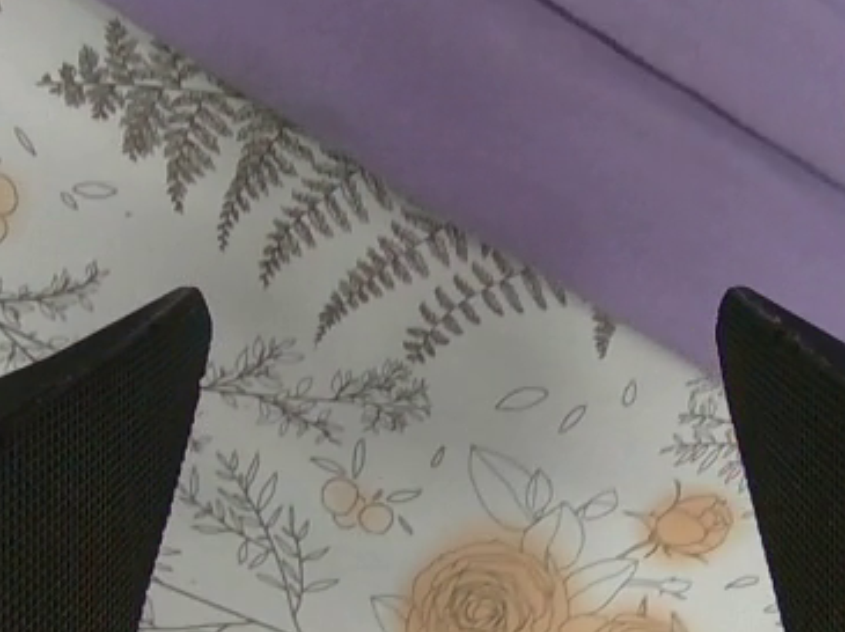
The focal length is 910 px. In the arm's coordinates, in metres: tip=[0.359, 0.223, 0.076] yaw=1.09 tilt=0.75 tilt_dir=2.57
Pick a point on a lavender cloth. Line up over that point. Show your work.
Lavender cloth: at (799, 61)
Going straight down, the gripper lands at: (441, 242)
Offset right in the image ≈ 0.082 m
Offset up in the image ≈ 0.042 m
Image right, in the arm's axes = (cos(yaw), sin(yaw)) = (cos(1.09), sin(1.09)) = (0.462, 0.887)
Image up, in the arm's axes = (-sin(yaw), cos(yaw)) = (-0.887, 0.462)
Move = offset right × image right + offset up × image up = 0.082 × (0.462, 0.887) + 0.042 × (-0.887, 0.462) = (0.001, 0.092) m
Goal = tip + move = (0.359, 0.223) + (0.001, 0.092) = (0.360, 0.315) m
Distance to move = √(0.001² + 0.092²) = 0.092 m
Lined up before the move (within 0.02 m)? 0.092 ≥ 0.02, so no
